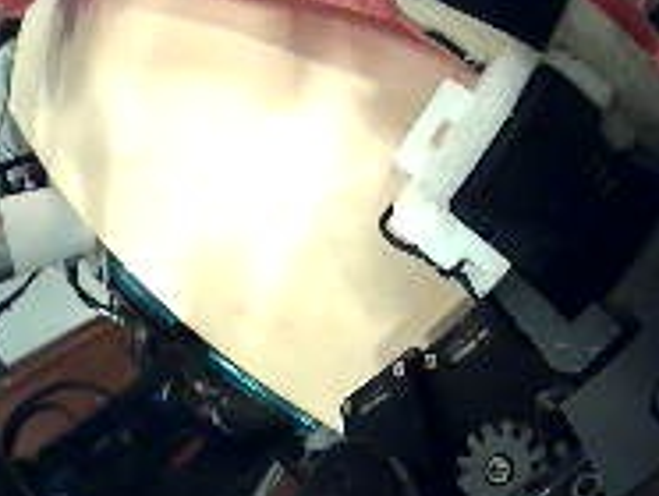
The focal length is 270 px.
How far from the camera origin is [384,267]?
0.111m

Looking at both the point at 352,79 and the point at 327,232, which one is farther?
the point at 327,232

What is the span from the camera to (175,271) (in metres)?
0.163

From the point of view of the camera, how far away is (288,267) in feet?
0.419

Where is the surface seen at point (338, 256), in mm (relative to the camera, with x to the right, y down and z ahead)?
(4, 4, 116)

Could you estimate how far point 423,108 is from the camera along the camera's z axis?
0.084 meters

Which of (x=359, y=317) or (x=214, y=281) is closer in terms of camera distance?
(x=359, y=317)

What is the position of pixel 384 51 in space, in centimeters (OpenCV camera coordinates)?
(2.1, -7.1, 8.1)

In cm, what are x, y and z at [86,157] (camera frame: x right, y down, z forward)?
(-21.4, -7.5, 17.1)

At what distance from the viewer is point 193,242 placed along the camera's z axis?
0.148 m

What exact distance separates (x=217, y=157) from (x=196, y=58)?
55 mm

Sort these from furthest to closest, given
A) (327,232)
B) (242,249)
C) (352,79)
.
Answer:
1. (242,249)
2. (327,232)
3. (352,79)

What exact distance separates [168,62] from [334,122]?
0.109 metres

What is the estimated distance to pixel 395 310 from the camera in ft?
0.379

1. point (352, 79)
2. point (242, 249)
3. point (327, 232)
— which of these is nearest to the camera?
point (352, 79)

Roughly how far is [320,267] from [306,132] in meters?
0.059

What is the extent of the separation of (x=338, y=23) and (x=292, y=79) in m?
0.030

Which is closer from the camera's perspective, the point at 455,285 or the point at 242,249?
the point at 455,285

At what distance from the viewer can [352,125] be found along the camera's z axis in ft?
0.312

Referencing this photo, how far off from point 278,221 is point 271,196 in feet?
0.039

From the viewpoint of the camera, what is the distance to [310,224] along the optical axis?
116mm

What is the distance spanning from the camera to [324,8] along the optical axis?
8.1 centimetres

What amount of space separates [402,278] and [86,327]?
173.3cm
